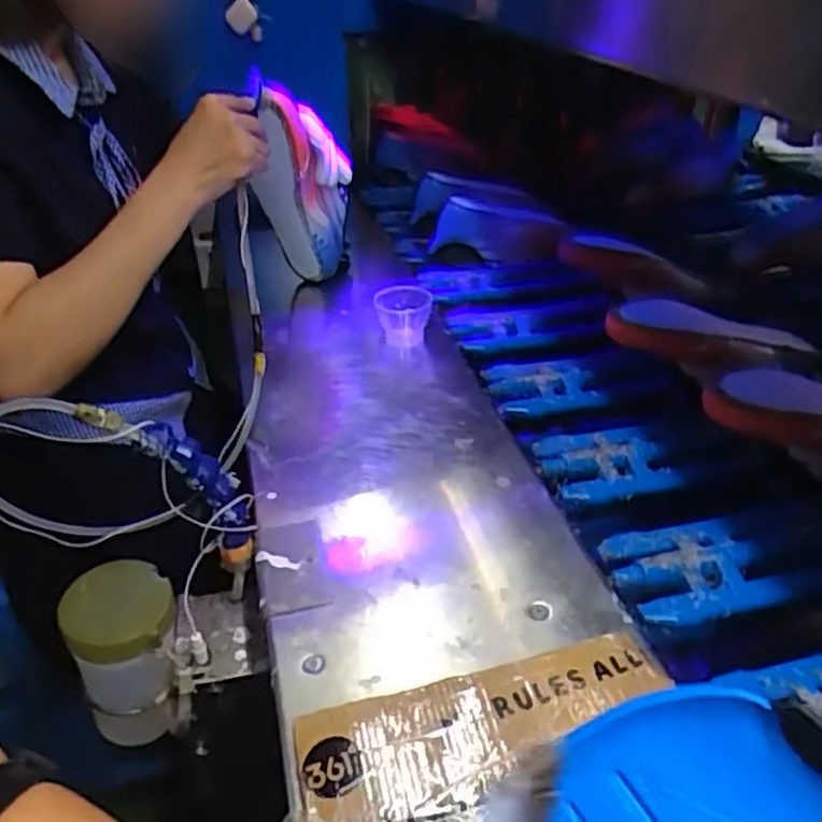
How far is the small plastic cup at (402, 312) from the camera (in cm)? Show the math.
Edge pixels: (402, 284), (402, 348)
Actual size ≈ 7.1 cm
Apparent size = 348 − 284 = 64 px
Focal length ≈ 710 px
Depth = focal length × actual size ÷ apparent size = 710 × 7.1 ÷ 64 = 78.8 cm
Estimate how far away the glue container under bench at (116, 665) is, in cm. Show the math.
Edge pixels: (121, 560), (121, 746)
Actual size ≈ 13.6 cm
Apparent size = 746 − 560 = 186 px
Depth = focal length × actual size ÷ apparent size = 710 × 13.6 ÷ 186 = 51.9 cm
